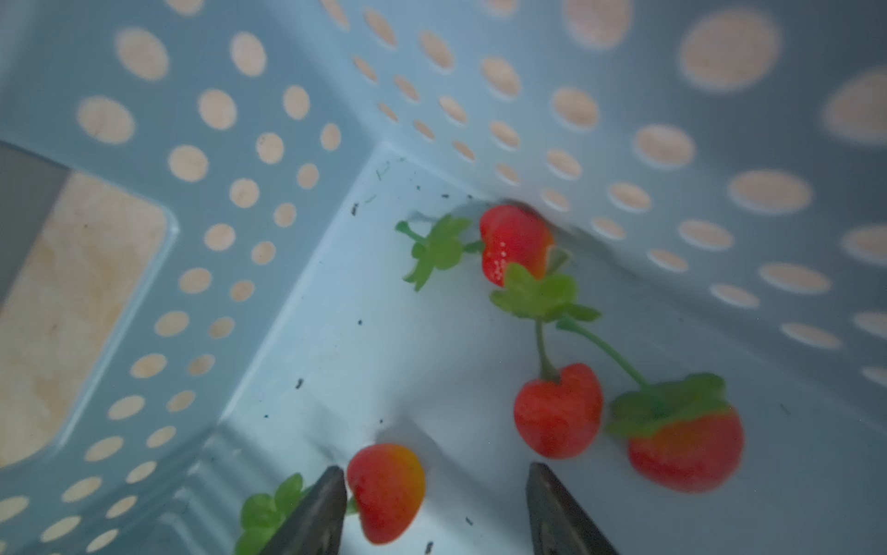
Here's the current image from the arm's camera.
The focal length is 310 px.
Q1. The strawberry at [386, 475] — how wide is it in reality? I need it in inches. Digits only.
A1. 0.9

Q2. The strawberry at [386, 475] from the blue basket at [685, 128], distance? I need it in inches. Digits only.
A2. 4.2

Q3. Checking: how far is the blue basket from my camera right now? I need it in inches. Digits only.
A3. 1.8

